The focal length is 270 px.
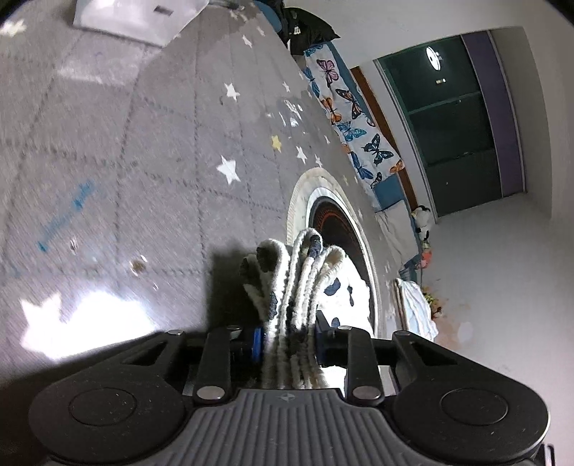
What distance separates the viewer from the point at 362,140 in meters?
1.813

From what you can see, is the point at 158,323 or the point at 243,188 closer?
the point at 158,323

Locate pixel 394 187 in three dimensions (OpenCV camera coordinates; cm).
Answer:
(89.3, -54.5, 209.9)

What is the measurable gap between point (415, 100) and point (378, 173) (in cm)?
122.5

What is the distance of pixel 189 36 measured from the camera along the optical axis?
7.13 inches

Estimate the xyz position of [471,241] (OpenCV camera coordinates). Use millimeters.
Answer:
(2070, -109, 2511)

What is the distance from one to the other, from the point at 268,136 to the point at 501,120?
3.290m

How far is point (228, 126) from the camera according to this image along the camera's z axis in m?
0.203

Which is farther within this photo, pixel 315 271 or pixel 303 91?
pixel 303 91

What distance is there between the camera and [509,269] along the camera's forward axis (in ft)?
6.496

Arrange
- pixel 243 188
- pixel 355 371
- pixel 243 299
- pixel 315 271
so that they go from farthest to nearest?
pixel 243 188
pixel 243 299
pixel 315 271
pixel 355 371

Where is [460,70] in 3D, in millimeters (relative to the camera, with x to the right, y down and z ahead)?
(1793, -1893, 1859)

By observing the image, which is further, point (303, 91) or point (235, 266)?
point (303, 91)

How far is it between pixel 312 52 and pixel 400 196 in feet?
4.571

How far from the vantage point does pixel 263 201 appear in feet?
0.724

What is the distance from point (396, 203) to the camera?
2156mm

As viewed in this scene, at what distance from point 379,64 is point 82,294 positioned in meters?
2.784

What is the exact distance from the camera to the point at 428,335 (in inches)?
25.98

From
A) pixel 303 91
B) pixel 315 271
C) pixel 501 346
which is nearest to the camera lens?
pixel 315 271

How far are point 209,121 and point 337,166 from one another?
33.6 centimetres

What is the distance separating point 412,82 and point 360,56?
3.070 ft

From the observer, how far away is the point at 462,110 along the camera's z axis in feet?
7.071

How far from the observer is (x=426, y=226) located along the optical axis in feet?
7.800
